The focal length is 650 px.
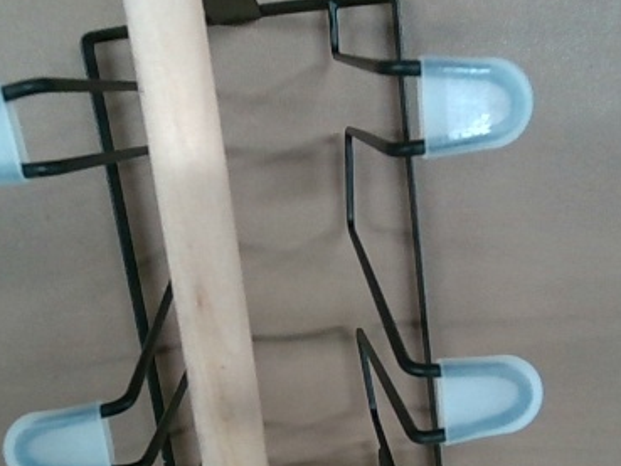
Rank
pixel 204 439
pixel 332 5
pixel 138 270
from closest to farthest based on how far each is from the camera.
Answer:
1. pixel 204 439
2. pixel 332 5
3. pixel 138 270

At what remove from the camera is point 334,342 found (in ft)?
0.991

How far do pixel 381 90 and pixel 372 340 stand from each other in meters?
0.113

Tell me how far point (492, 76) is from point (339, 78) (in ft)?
0.492

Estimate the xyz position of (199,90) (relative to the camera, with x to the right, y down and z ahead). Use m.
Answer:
(-0.018, -0.024, 0.110)

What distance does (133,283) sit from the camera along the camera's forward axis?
0.296m

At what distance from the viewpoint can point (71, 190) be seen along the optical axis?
0.291 meters

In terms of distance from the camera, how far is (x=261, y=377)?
30.5cm

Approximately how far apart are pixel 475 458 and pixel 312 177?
0.518 feet

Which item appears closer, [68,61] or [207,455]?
[207,455]

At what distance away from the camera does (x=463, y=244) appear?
295mm

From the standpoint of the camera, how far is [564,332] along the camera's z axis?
0.988ft

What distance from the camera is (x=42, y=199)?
291 mm

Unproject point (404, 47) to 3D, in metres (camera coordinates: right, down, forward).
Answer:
(0.040, -0.078, 0.281)

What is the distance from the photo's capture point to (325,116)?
0.936ft

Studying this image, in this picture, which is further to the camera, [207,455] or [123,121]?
[123,121]

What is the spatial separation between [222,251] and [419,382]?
0.698 feet

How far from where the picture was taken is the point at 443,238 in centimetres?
29.4

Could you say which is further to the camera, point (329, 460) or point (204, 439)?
point (329, 460)

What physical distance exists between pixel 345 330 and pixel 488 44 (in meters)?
0.139

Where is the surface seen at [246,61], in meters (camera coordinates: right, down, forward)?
(-0.027, -0.072, 0.282)

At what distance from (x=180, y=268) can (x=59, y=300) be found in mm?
208

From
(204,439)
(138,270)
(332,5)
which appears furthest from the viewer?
(138,270)
